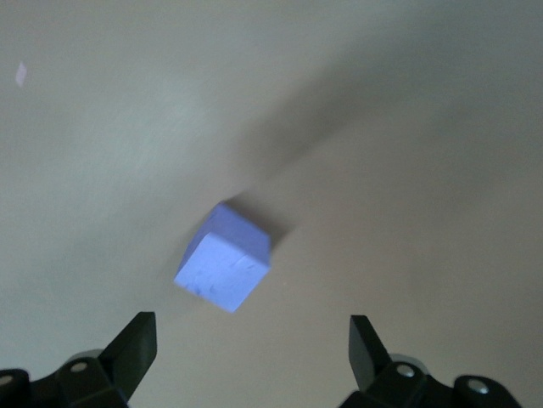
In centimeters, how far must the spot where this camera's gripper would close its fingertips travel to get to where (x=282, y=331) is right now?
23.0

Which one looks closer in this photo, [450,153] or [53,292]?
[450,153]

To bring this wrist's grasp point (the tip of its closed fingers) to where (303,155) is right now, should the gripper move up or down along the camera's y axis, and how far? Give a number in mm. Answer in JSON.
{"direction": "up", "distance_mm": 109}

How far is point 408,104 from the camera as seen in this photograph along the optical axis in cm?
28.3

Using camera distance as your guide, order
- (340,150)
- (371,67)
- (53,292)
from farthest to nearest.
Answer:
(53,292) → (340,150) → (371,67)

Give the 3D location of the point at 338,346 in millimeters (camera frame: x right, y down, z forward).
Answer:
(76, 165, 389)

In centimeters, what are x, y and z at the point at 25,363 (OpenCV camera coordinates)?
(-29.5, 18.4, 38.7)

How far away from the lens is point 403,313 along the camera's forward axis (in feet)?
1.221

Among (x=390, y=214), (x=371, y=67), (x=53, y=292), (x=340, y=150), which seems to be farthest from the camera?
(x=53, y=292)

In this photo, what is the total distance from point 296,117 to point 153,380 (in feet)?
1.170

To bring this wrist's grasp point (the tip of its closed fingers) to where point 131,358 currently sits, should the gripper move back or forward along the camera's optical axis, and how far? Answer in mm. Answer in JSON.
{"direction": "back", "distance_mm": 40}

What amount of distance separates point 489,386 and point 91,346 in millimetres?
412

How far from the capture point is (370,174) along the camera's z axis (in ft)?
1.008

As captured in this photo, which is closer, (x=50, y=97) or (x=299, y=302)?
(x=50, y=97)

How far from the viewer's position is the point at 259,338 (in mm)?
382

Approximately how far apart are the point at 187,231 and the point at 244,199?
67 mm

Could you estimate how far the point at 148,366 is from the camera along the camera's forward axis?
144mm

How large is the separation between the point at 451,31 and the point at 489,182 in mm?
142

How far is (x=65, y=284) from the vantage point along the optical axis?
0.346m

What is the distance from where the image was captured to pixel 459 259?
0.346m

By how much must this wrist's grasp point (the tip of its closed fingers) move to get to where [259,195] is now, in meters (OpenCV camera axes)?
(-0.004, -0.073, 0.149)

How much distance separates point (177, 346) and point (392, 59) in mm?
372

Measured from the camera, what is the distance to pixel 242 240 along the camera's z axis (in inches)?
11.21

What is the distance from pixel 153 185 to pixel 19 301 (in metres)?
0.209

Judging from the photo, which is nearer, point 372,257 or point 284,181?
point 284,181

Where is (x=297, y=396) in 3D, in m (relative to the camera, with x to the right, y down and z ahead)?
(0.030, 0.243, 0.421)

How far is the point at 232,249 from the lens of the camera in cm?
26.8
